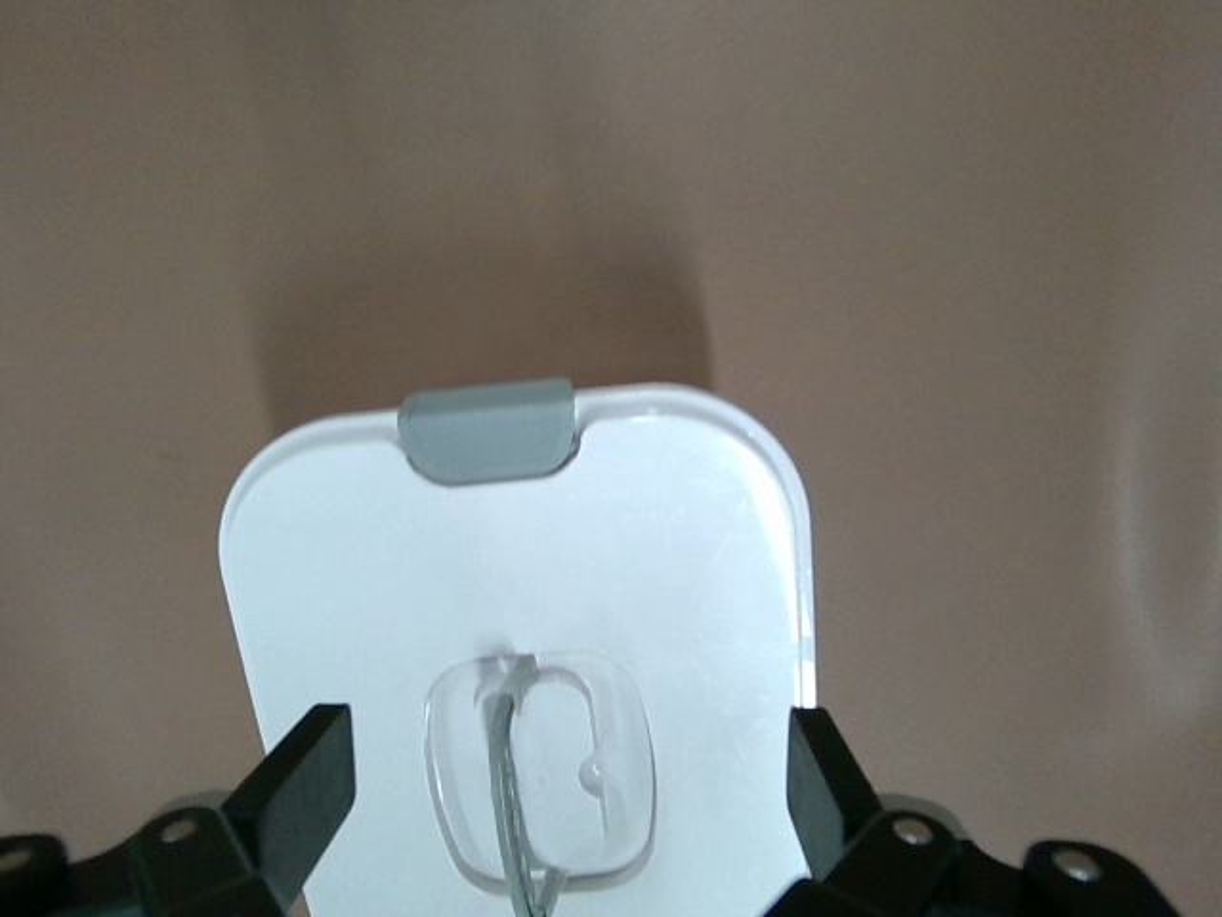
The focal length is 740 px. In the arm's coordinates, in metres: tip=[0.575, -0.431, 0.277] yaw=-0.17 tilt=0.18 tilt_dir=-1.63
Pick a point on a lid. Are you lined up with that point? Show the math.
Lid: pixel (545, 581)
Spot straight below the gripper: (583, 541)
Error right in the picture ≈ -0.015 m
Error up in the picture ≈ -0.018 m
Picture right, in the arm's axes = (cos(yaw), sin(yaw)) = (cos(-0.17), sin(-0.17)) = (0.986, -0.169)
Picture up, in the arm's axes = (-sin(yaw), cos(yaw)) = (0.169, 0.986)
Move = error right × picture right + error up × picture up = -0.015 × (0.986, -0.169) + (-0.018) × (0.169, 0.986) = (-0.018, -0.015) m
Target = tip + move = (0.575, -0.431) + (-0.018, -0.015) = (0.557, -0.446) m
Length of the move = √((-0.018)² + (-0.015)²) = 0.023 m
Lined up (within 0.02 m)? 0.023 ≥ 0.02, so no
